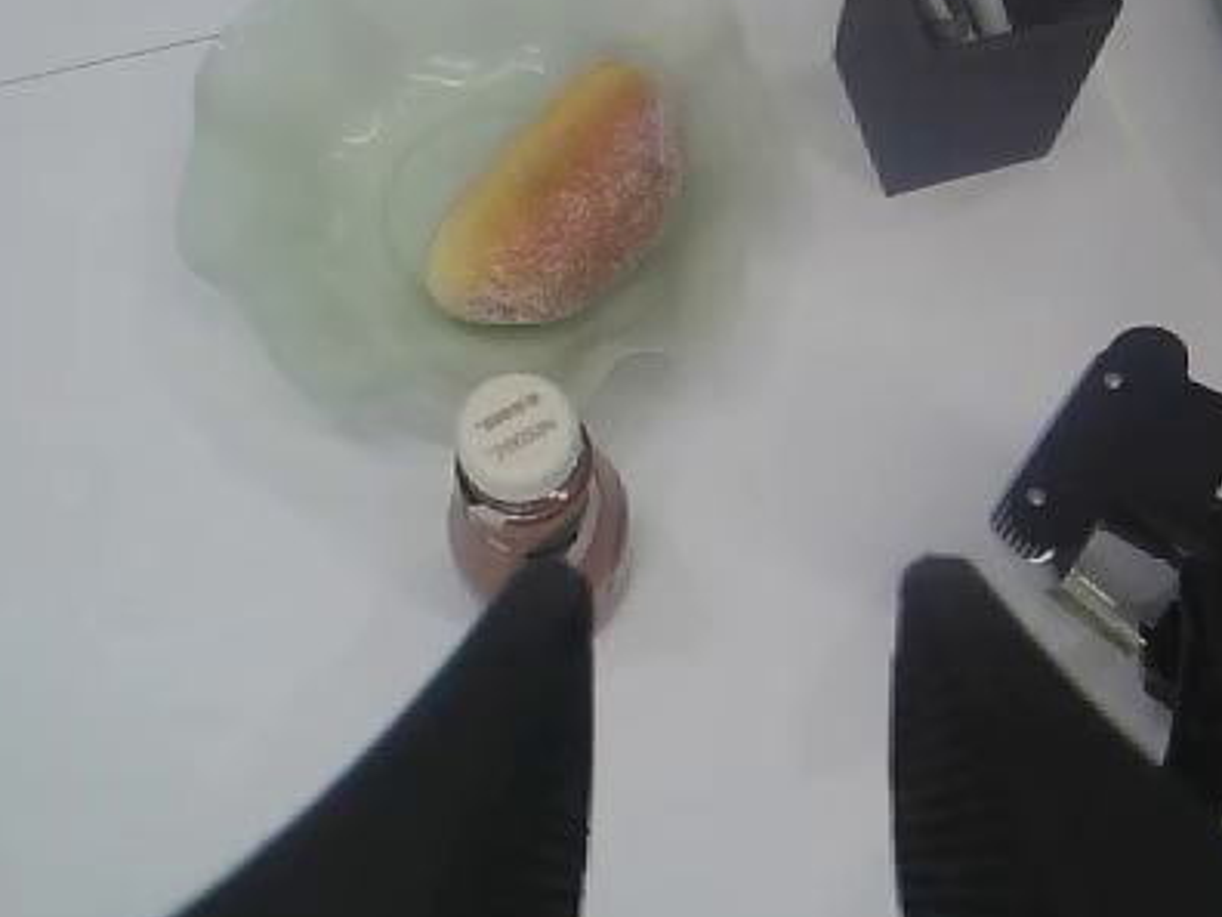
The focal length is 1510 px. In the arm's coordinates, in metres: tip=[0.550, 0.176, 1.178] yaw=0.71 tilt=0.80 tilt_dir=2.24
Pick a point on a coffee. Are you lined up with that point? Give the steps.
Coffee: at (535, 510)
Going straight down, the gripper lands at: (667, 893)
Offset right in the image ≈ -0.039 m
Offset up in the image ≈ 0.088 m
Image right, in the arm's axes = (cos(yaw), sin(yaw)) = (cos(0.71), sin(0.71)) = (0.758, 0.652)
Image up, in the arm's axes = (-sin(yaw), cos(yaw)) = (-0.652, 0.758)
Move = offset right · image right + offset up · image up = -0.039 · (0.758, 0.652) + 0.088 · (-0.652, 0.758) = (-0.087, 0.041) m
New position = tip + move = (0.550, 0.176) + (-0.087, 0.041) = (0.463, 0.217) m
Length of the move = √((-0.087)² + 0.041²) = 0.096 m
Lined up (within 0.02 m)? 0.096 ≥ 0.02, so no
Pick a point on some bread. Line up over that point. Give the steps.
Bread: at (553, 186)
Going straight down, the gripper lands at: (667, 893)
Offset right in the image ≈ -0.047 m
Offset up in the image ≈ 0.229 m
Image right, in the arm's axes = (cos(yaw), sin(yaw)) = (cos(0.71), sin(0.71)) = (0.758, 0.652)
Image up, in the arm's axes = (-sin(yaw), cos(yaw)) = (-0.652, 0.758)
Move = offset right · image right + offset up · image up = -0.047 · (0.758, 0.652) + 0.229 · (-0.652, 0.758) = (-0.185, 0.143) m
New position = tip + move = (0.550, 0.176) + (-0.185, 0.143) = (0.365, 0.319) m
Length of the move = √((-0.185)² + 0.143²) = 0.234 m
Lined up before the move (within 0.02 m)? 0.234 ≥ 0.02, so no
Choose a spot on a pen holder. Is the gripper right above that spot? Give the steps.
Pen holder: at (973, 57)
Going straight down, the gripper lands at: (667, 893)
Offset right in the image ≈ 0.098 m
Offset up in the image ≈ 0.263 m
Image right, in the arm's axes = (cos(yaw), sin(yaw)) = (cos(0.71), sin(0.71)) = (0.758, 0.652)
Image up, in the arm's axes = (-sin(yaw), cos(yaw)) = (-0.652, 0.758)
Move = offset right · image right + offset up · image up = 0.098 · (0.758, 0.652) + 0.263 · (-0.652, 0.758) = (-0.097, 0.263) m
New position = tip + move = (0.550, 0.176) + (-0.097, 0.263) = (0.453, 0.439) m
Length of the move = √((-0.097)² + 0.263²) = 0.280 m
Lined up (within 0.02 m)? 0.280 ≥ 0.02, so no
